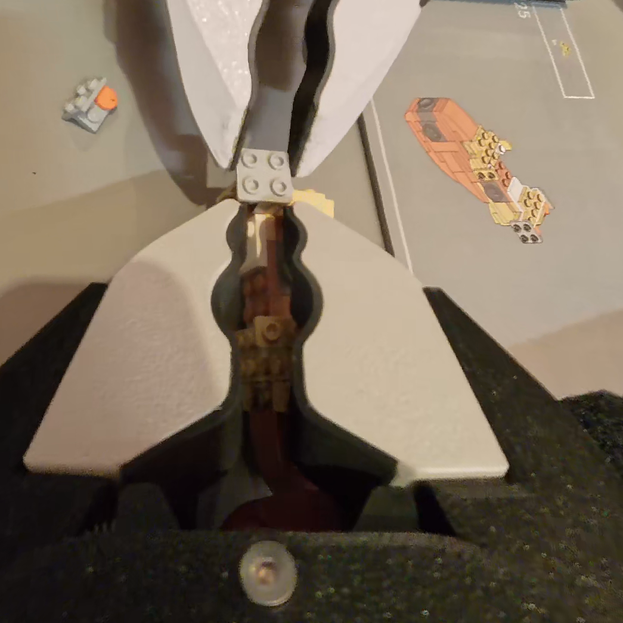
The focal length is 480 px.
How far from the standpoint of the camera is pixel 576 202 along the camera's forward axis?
21.2 cm

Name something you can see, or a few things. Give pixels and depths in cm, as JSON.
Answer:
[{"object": "orange stud", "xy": [108, 98], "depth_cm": 15.3}]

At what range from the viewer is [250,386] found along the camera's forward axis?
13.3 centimetres

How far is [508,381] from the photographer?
82 millimetres

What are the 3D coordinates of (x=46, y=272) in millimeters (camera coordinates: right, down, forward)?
(-85, -13, 145)

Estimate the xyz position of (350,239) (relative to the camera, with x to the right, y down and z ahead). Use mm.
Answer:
(8, -17, 110)

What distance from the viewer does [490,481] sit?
6.9 centimetres

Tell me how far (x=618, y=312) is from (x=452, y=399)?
0.534 feet

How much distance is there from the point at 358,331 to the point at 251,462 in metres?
0.083

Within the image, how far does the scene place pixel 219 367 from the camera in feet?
0.258

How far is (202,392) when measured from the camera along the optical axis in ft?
0.245

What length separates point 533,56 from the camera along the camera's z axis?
22.4 centimetres

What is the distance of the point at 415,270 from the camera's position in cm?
18.2

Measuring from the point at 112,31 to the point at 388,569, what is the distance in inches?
7.62
